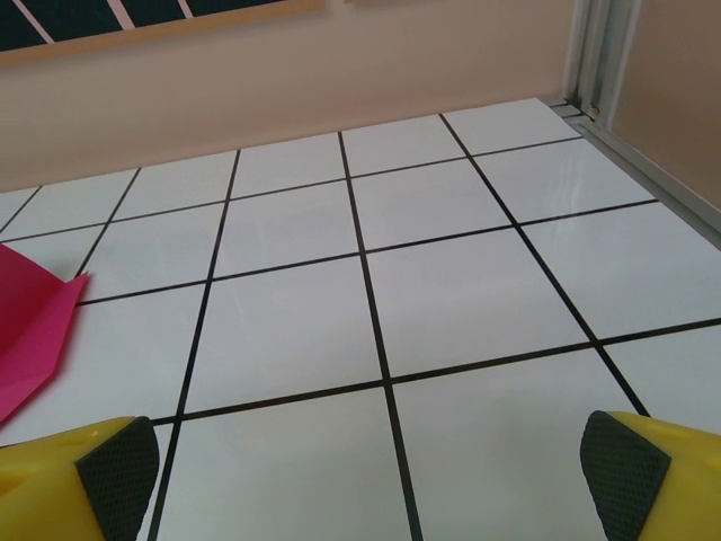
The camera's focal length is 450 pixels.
Prompt: What's the range from the camera to the paper plane at column 33, row 329?
Response: 27 cm.

Prompt: What's the range from the camera to point column 248, row 464?
Response: 19 cm.

Prompt: What's the range from the camera to point column 232, row 491?
Response: 18 cm.

Prompt: What's the range from the camera to point column 490, row 510?
Response: 16 cm.

